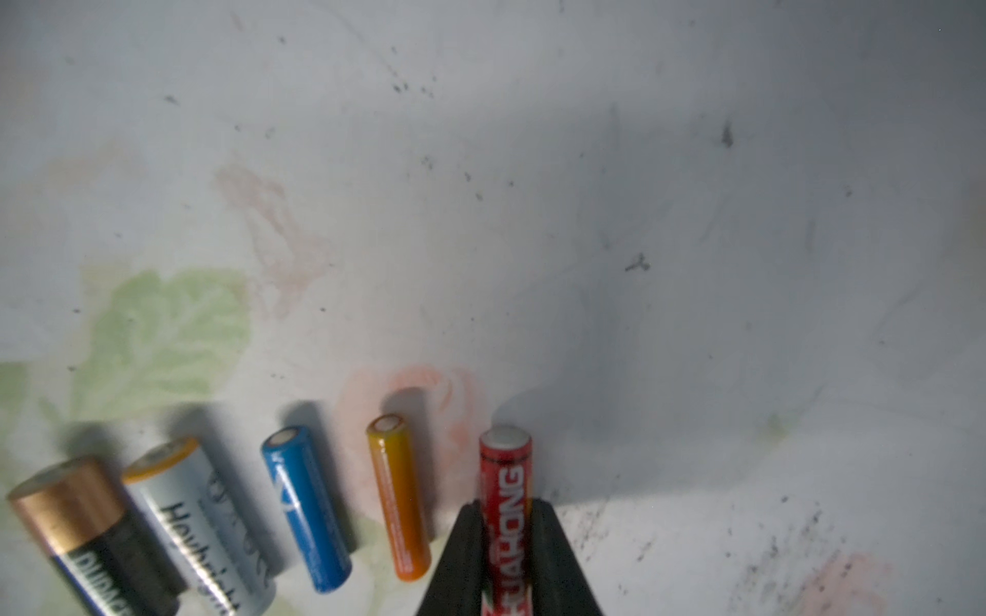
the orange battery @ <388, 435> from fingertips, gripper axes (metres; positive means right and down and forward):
[-0.026, -0.027, +0.000]
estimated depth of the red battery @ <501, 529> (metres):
0.085
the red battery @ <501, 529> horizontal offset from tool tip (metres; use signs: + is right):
+0.001
